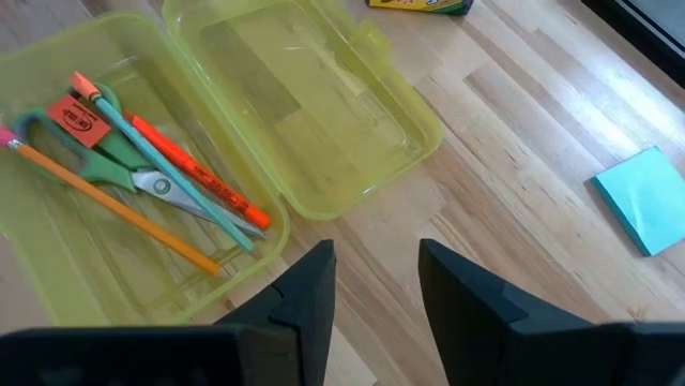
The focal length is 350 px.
Operator: fingertips to the teal pen under 10 inches? Write 1 for yes and 0 for no.
Robot: 1
Operator: Left or right: where is the red eraser relative to the jaws?
Robot: left
Operator: Find: distance between gripper tips and the orange pencil. Report lengths in inches.
Robot: 8.3 inches
Operator: By how much should the gripper move forward to bring its tips level with the red eraser, in inches?
Robot: 5.9 inches
Operator: Given the wrist camera frame, should the end effector be moved up or down to point directly at the red eraser?
Robot: up
